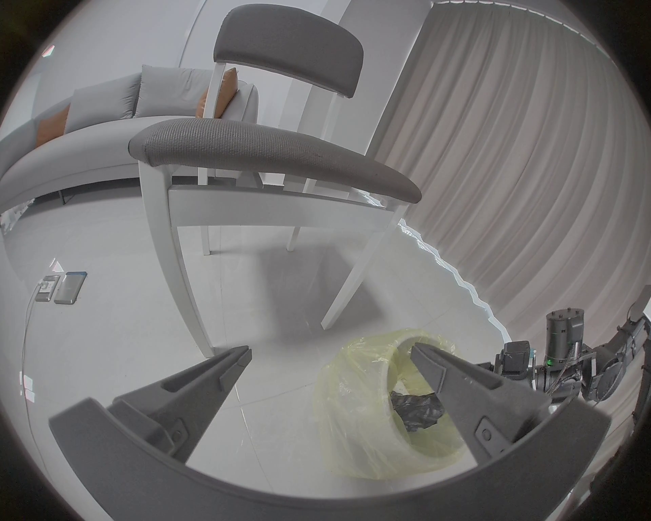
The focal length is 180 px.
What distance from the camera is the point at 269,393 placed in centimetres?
33.2

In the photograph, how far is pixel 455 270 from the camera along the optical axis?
3.953 ft

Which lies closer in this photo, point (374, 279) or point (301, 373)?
point (301, 373)

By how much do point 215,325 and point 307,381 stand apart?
0.280 metres

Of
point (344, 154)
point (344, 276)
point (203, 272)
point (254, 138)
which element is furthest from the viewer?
point (344, 276)

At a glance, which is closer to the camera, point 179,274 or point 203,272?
point 179,274

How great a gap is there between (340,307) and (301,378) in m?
0.206

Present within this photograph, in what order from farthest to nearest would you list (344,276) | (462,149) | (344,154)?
(462,149) → (344,276) → (344,154)

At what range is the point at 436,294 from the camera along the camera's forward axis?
879mm

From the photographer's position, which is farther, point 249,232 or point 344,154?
point 249,232

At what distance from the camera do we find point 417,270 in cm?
102.0

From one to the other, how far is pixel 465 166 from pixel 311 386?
5.532 ft

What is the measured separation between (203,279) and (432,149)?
182.9 centimetres

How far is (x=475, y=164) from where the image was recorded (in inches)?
37.32

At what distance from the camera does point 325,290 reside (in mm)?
641

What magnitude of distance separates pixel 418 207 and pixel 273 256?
1.358 m

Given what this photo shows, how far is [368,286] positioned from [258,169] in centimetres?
68.0

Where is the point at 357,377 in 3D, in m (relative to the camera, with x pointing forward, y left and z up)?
(0.235, -0.049, -0.175)

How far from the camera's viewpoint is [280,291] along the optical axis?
0.567 metres

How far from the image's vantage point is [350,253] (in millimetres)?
887

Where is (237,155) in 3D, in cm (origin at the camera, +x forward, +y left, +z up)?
(11.6, 6.9, 8.4)

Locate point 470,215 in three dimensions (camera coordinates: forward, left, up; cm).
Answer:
(106.5, -108.3, 34.6)

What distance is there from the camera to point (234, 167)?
12.1 cm
